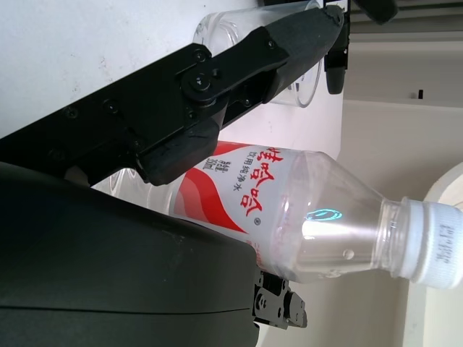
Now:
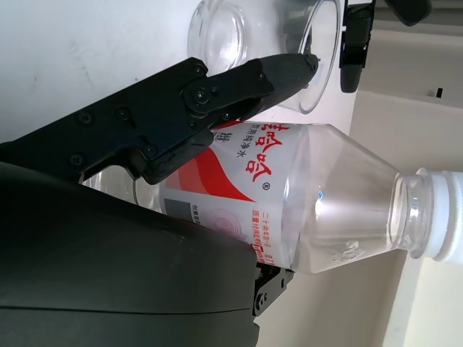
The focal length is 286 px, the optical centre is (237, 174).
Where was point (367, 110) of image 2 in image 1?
[355, 117]
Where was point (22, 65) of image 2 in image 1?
[66, 78]
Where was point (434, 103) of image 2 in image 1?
[417, 105]
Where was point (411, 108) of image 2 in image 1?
[396, 111]
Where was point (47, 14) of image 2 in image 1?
[84, 36]
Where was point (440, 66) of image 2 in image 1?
[418, 70]
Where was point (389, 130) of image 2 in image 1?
[378, 133]
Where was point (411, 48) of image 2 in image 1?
[389, 56]
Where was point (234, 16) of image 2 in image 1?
[229, 32]
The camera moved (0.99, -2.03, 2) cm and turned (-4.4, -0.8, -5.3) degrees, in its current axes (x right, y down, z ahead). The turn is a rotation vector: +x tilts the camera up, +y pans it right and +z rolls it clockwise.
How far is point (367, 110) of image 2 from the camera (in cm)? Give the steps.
In image 1: (355, 117)
Lens distortion: small
Without the rotation = (355, 117) rotated by (4.4, 0.8, 5.3) degrees = (368, 105)
Shift in y = 105 − 110 = -5 px, too small to triangulate
Depth ≈ 81.0 cm
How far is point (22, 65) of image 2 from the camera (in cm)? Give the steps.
In image 1: (66, 78)
Lens distortion: small
Without the rotation = (66, 78) rotated by (4.4, 0.8, 5.3) degrees = (77, 38)
Shift in x = 77 − 22 = 55 px
Pixels from centre = 77 − 237 = -160 px
Depth = (focal length × move right − pixels from centre × move ahead) / shift = (286 × 0.99 − (-160) × 2) / 55 = (283.14 − (-320)) / 55 = 603.14 / 55 = 11.0 cm
